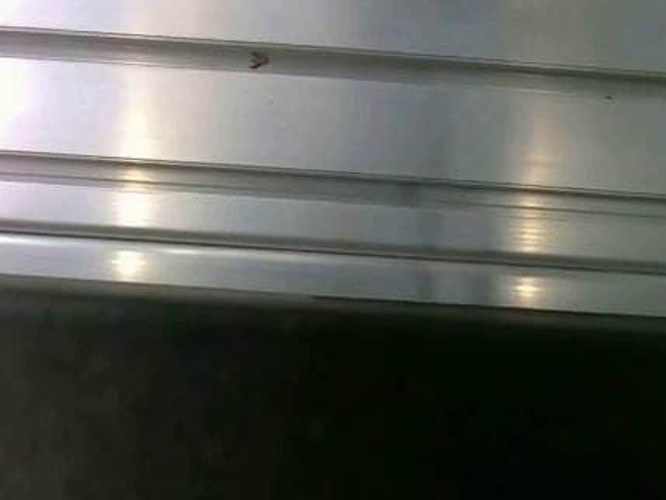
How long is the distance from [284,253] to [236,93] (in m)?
0.054

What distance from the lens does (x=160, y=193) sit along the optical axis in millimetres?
196

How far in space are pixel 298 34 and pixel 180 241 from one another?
76mm

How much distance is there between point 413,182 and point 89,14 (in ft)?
0.384

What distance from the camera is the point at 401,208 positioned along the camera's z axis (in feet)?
0.655

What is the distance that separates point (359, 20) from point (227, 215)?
75 millimetres

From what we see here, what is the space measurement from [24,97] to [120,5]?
0.140 ft

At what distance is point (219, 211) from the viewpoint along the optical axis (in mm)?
196

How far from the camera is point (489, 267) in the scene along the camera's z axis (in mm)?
198

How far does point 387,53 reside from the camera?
200 mm

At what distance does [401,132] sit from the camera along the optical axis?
7.89 inches

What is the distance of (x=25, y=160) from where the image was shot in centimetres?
19.4

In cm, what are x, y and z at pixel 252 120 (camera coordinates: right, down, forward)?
(-2.6, -4.2, 19.8)

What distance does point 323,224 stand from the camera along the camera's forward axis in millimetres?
198

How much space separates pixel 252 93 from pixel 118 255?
6.7 cm

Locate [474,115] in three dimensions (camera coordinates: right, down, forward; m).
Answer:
(0.045, -0.043, 0.202)

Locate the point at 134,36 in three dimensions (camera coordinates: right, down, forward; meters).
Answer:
(-0.064, -0.068, 0.196)

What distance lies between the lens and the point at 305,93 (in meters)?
0.199
